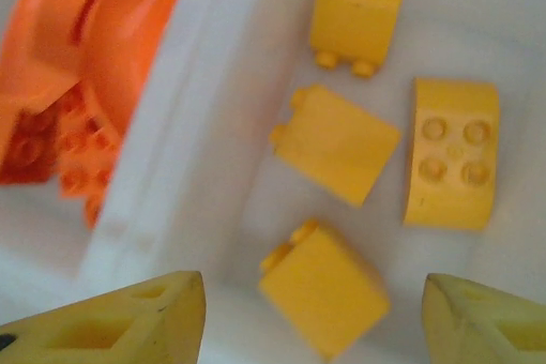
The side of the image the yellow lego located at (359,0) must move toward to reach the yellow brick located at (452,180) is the right.
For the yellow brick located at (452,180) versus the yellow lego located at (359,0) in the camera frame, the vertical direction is down.
